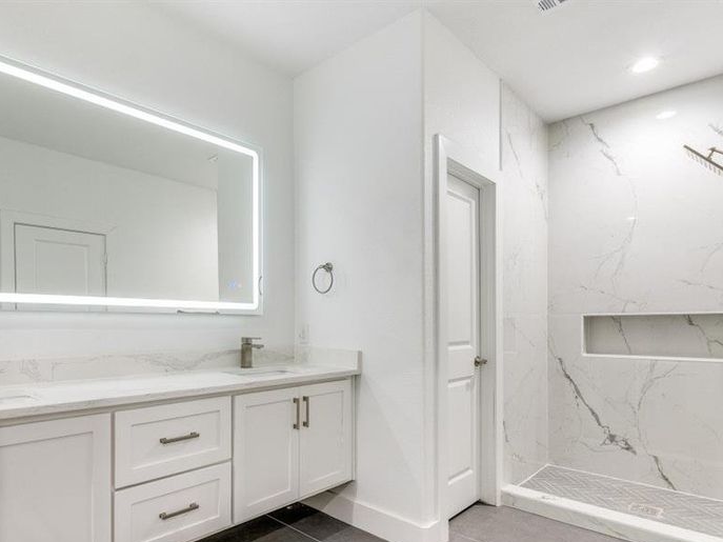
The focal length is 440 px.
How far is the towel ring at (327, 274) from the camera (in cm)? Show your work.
Edge pixels: (323, 263), (323, 294)
Actual size ≈ 19.0 cm
Size in pixels = 294 - 263 = 31 px
Depth = focal length · actual size / size in pixels = 440 · 19.0 / 31 = 269.7 cm
